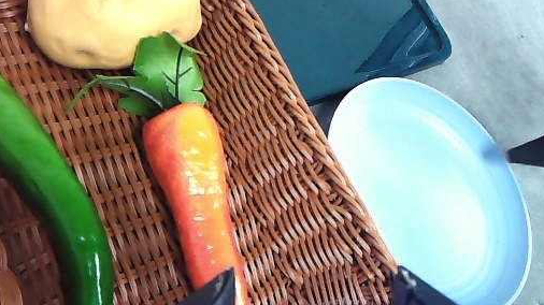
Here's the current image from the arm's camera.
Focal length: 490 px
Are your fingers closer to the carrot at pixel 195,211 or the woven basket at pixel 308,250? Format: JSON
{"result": "carrot"}

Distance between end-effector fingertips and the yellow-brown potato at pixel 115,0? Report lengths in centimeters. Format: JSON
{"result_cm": 19.6}

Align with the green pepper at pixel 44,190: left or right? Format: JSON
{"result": "left"}

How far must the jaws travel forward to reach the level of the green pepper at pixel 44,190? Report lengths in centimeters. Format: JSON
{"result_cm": 9.3}

